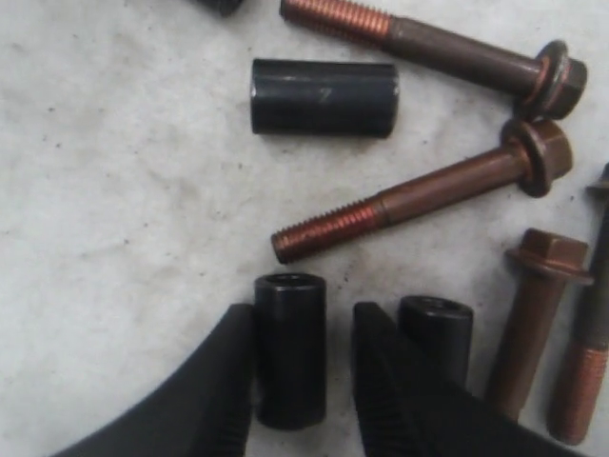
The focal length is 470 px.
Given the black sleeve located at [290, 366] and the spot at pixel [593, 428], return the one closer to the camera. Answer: The black sleeve located at [290, 366].
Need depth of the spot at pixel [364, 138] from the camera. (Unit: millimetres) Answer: 122 millimetres.
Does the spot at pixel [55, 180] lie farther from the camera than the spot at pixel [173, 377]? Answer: Yes.
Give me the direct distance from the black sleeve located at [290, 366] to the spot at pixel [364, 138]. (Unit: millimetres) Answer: 59 millimetres.
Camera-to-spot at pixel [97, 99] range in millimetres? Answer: 117 millimetres.
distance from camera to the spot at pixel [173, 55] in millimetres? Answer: 118 millimetres.
